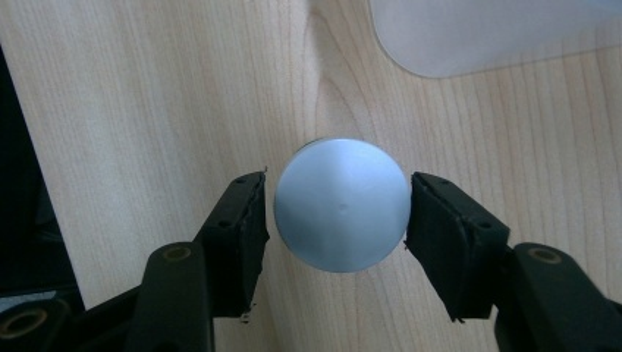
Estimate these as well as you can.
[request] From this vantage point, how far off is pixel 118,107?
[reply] roughly 13.9cm
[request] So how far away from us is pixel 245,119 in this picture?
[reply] roughly 14.1cm
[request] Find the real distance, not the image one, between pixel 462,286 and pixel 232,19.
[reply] roughly 13.1cm
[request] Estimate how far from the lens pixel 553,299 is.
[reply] roughly 5.4cm
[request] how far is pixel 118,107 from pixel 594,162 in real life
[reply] roughly 21.9cm
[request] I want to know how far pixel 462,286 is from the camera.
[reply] roughly 7.1cm
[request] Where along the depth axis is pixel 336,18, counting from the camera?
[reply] roughly 13.7cm
